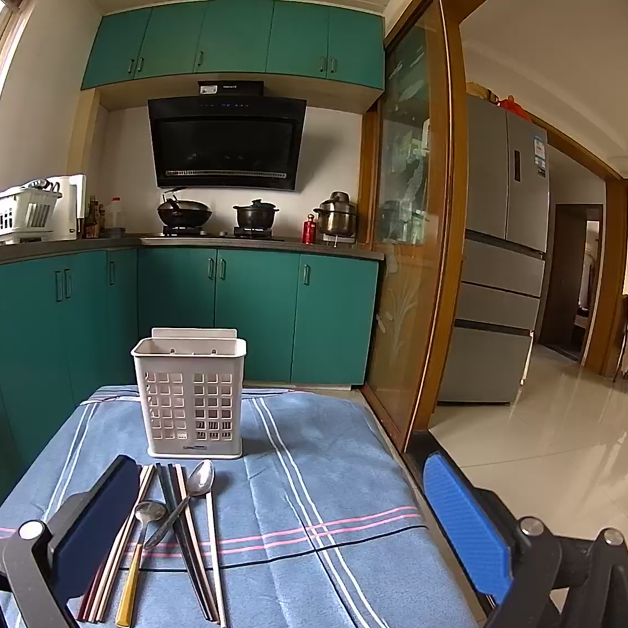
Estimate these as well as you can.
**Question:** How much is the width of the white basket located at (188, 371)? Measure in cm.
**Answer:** 13.6 cm

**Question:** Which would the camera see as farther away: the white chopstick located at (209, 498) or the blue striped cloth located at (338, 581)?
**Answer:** The white chopstick

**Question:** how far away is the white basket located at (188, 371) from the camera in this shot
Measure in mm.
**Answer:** 417 mm

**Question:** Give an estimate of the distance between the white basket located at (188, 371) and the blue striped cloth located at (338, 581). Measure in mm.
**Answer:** 302 mm

